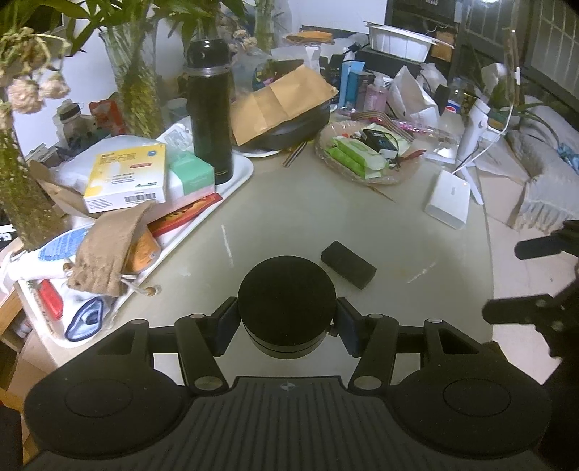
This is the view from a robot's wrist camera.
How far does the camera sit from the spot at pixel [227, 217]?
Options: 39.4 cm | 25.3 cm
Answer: 39.4 cm
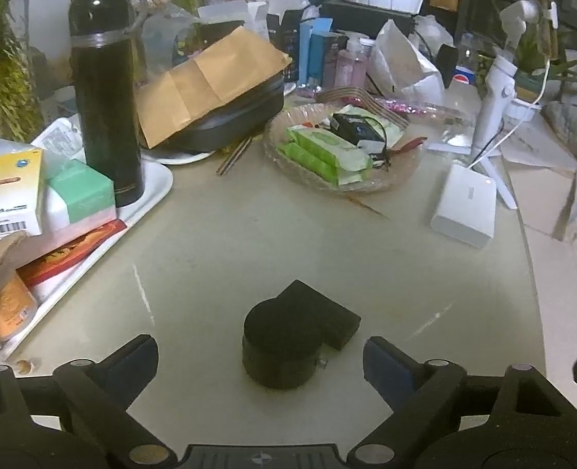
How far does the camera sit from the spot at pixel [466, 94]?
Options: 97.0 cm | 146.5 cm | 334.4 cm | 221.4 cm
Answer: 97.0 cm
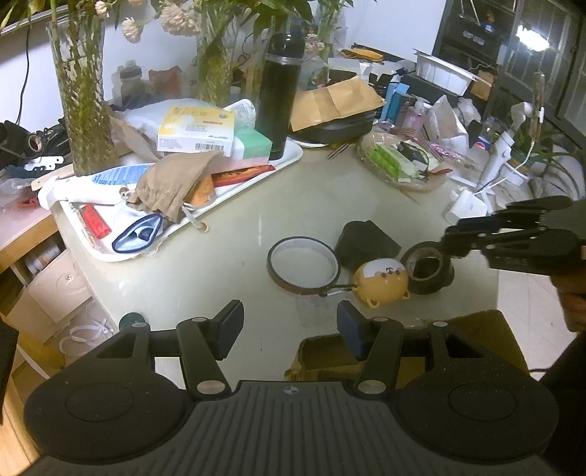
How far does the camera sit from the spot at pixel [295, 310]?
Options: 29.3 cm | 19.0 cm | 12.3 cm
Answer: 29.3 cm
